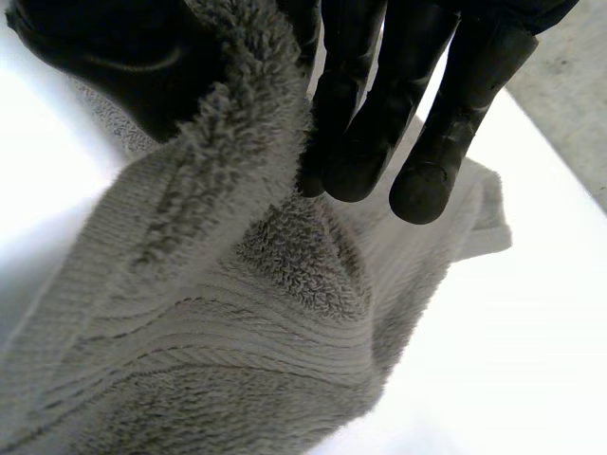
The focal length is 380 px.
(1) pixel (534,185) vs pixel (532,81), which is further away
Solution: Pixel (532,81).
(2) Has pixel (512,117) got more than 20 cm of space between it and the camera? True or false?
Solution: True.
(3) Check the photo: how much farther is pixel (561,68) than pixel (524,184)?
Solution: Around 8.6 cm.
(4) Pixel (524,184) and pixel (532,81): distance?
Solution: Around 22.2 cm.
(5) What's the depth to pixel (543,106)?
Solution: Around 57.3 cm.
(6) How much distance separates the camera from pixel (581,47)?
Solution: Around 52.2 cm.
